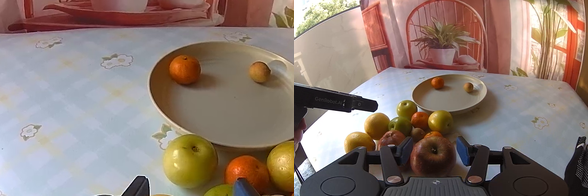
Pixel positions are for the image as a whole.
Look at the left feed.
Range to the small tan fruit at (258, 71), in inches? about 15.0 inches
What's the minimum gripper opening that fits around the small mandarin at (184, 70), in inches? about 1.5 inches
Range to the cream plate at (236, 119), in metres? about 0.341 metres
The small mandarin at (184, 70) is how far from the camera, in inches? about 14.3 inches
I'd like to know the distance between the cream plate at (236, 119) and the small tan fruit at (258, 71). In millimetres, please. about 78 millimetres
